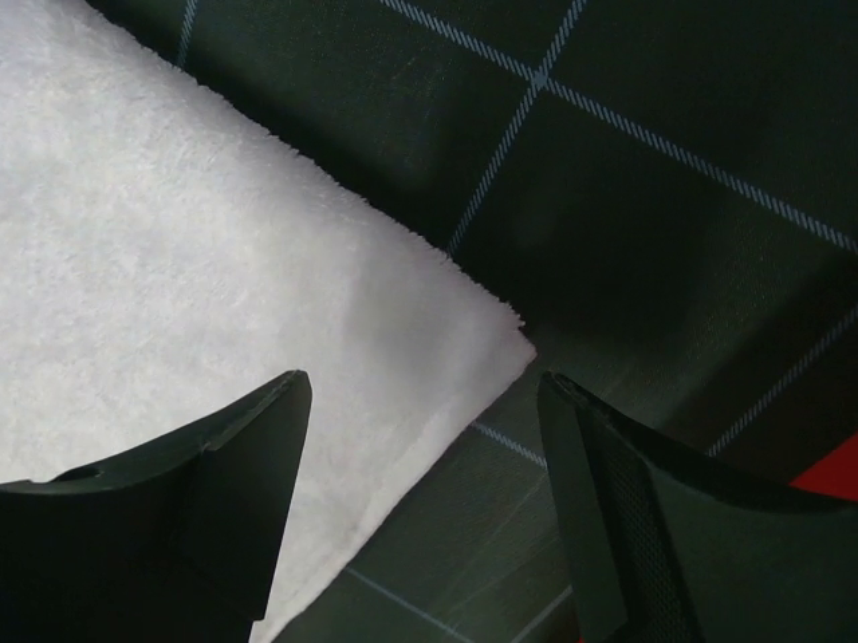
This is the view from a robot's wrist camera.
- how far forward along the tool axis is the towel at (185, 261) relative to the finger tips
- About 2.0 inches.
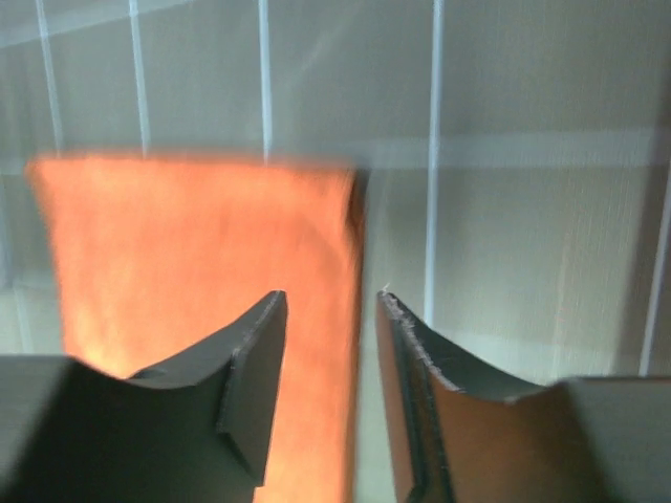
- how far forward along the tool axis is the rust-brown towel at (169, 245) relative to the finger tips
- About 4.6 inches.
